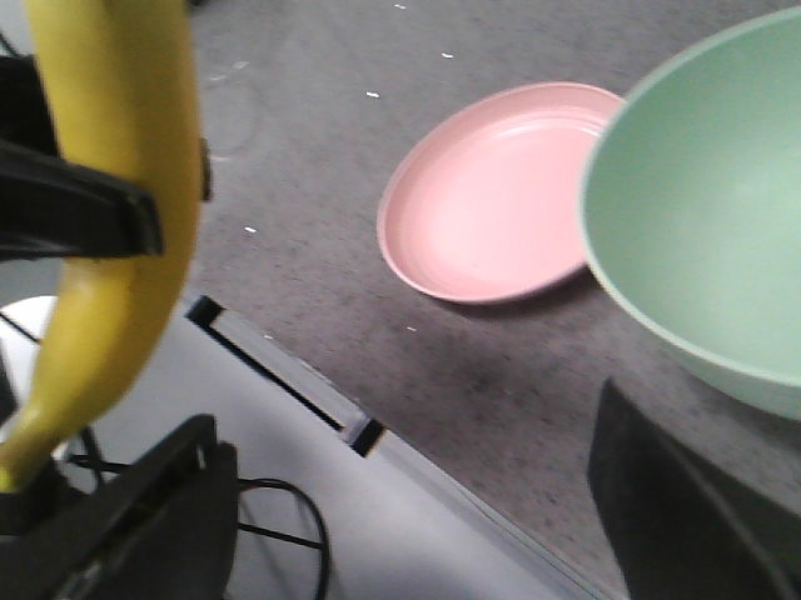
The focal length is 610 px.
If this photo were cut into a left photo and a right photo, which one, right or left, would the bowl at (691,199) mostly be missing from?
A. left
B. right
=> A.
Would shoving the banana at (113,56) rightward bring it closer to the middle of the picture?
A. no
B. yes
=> B.
